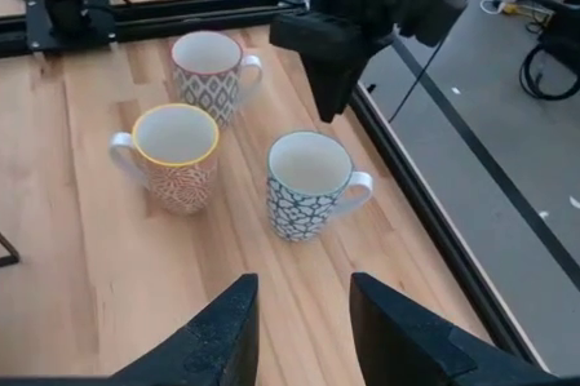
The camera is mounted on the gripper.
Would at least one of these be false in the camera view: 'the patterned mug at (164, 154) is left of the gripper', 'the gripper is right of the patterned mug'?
No
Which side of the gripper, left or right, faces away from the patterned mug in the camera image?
Right
